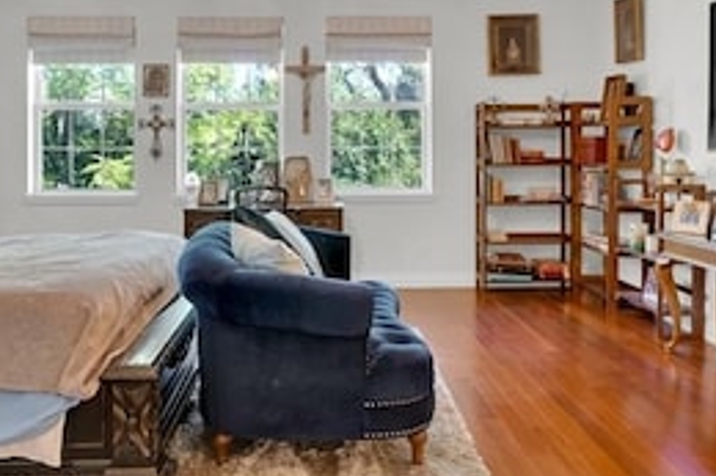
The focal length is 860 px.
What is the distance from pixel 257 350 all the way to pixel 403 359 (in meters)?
0.51

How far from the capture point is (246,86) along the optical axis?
6.82m

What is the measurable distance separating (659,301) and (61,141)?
4578mm

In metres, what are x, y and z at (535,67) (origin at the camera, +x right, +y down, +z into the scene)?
(1.43, -1.39, 6.90)

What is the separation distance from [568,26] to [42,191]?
174 inches

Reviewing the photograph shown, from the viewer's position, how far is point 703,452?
11.0 feet

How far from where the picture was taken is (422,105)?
699cm

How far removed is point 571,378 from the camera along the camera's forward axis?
14.3ft

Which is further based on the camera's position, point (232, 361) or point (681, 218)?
point (681, 218)

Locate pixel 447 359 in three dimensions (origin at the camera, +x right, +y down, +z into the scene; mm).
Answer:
(482, 641, 4756)

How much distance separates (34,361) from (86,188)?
4.52 meters

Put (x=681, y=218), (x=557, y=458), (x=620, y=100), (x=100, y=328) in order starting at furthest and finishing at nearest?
(x=620, y=100)
(x=681, y=218)
(x=557, y=458)
(x=100, y=328)

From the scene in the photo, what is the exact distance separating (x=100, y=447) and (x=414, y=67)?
489cm

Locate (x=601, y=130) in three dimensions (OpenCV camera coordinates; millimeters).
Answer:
(1886, -847, 6670)

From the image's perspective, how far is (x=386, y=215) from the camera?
6999mm

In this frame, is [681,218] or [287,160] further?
[287,160]

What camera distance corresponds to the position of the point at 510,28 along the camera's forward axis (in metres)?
6.85

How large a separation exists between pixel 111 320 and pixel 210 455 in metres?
0.80

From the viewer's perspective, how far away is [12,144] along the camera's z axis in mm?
6694

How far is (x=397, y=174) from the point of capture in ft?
23.1

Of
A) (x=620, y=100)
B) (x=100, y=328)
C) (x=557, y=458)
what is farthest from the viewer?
(x=620, y=100)

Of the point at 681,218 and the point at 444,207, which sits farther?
the point at 444,207

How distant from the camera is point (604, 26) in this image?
6.79 m
